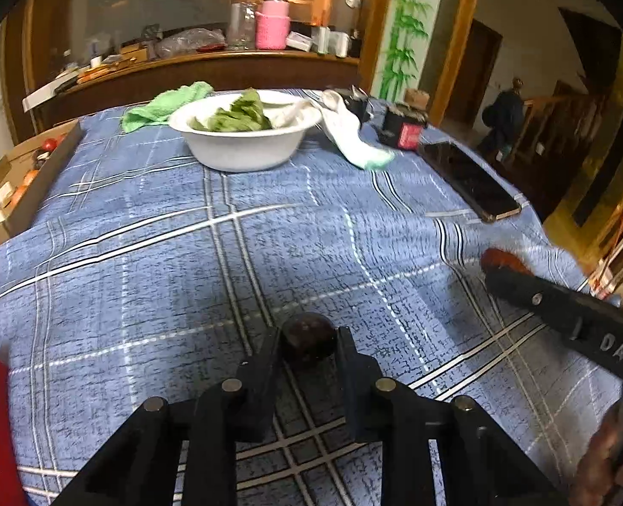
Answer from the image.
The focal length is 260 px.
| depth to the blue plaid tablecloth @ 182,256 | 16 cm |
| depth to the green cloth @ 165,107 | 32 cm |
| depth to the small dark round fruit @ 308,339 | 11 cm |
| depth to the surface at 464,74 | 285 cm |
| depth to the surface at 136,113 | 29 cm |
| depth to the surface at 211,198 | 19 cm |
